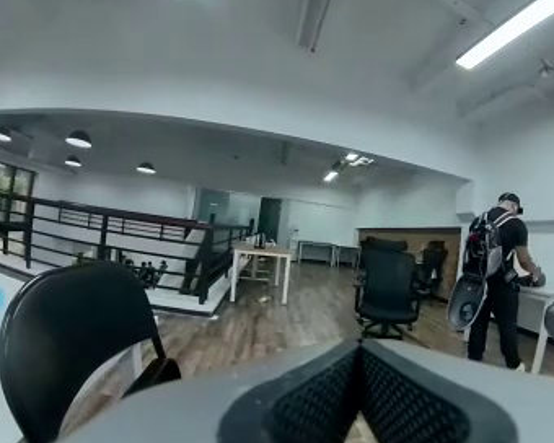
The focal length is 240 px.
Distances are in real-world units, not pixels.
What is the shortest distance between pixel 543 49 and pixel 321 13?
2.554 m

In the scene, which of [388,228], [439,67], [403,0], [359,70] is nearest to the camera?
[403,0]

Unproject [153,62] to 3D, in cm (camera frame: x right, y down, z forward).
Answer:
(-179.4, -209.4, 307.3)

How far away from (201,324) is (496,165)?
14.703ft

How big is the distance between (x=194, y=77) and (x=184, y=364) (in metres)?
3.220

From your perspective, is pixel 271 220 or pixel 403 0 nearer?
pixel 403 0

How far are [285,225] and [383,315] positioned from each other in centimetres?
429.2

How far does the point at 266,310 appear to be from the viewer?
329.8cm

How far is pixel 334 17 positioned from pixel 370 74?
39.42 inches

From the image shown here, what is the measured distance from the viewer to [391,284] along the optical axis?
233.8 centimetres

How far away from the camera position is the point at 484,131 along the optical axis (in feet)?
9.503

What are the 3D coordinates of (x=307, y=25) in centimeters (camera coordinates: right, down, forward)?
(22.5, -248.6, 265.5)

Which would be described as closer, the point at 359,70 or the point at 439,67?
the point at 439,67

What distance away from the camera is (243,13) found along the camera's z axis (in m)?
2.829

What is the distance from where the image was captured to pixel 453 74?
95.32 inches

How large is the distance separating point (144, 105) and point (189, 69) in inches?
29.52

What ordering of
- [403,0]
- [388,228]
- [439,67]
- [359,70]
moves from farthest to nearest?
[388,228] > [359,70] > [439,67] > [403,0]

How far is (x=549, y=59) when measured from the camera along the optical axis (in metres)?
1.309

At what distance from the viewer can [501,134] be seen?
2557 mm

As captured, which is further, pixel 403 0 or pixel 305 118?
pixel 305 118

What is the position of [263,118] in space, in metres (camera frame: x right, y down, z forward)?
(-0.219, -1.310, 3.091)

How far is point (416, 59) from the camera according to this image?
8.470ft

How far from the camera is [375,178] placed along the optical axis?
5730 mm
